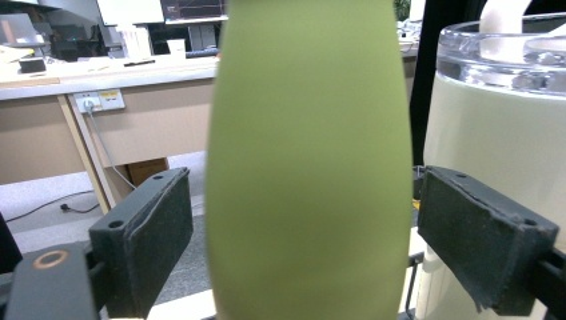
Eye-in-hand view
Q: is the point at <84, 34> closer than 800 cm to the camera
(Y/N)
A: Y.
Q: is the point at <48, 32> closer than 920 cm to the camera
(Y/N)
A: Y.
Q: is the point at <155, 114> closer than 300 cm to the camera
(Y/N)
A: Y.
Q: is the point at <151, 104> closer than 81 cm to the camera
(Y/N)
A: N.
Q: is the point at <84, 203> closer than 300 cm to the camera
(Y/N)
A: Y.
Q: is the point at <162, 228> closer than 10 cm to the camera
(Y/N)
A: Y.
